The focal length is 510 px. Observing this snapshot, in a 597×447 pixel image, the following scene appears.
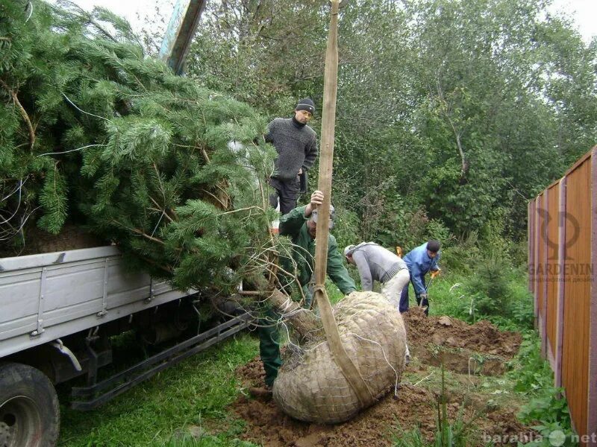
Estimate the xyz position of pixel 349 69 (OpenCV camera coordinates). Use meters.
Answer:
(1.36, -4.11, 13.48)

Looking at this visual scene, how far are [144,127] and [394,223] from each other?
10542 millimetres

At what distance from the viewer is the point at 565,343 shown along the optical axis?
360cm

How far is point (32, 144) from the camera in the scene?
3.35m

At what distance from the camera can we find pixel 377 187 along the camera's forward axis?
1331cm

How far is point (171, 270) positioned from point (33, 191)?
3.67ft

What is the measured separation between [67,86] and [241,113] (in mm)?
1274

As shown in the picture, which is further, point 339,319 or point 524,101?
point 524,101

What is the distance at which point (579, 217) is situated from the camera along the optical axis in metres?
3.34

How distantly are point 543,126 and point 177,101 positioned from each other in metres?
16.0

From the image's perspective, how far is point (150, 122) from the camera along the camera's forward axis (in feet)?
10.5

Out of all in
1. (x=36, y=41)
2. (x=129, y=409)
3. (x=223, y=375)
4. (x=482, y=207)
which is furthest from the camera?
(x=482, y=207)

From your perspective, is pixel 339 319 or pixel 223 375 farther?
pixel 223 375

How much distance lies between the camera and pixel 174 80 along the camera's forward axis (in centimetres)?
405

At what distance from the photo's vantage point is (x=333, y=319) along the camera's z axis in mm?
3443

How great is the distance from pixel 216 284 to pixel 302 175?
308 centimetres

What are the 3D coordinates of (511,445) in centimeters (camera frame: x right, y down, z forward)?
(134, 140, 318)

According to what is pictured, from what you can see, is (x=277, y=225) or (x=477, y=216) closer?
(x=277, y=225)

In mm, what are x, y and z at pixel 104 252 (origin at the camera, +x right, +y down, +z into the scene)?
(-1450, 215, 3783)

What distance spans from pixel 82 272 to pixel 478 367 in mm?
4045

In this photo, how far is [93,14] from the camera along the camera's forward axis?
13.8 ft

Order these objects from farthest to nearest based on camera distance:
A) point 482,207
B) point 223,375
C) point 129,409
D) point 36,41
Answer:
point 482,207, point 223,375, point 129,409, point 36,41

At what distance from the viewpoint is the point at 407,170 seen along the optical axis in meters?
15.7
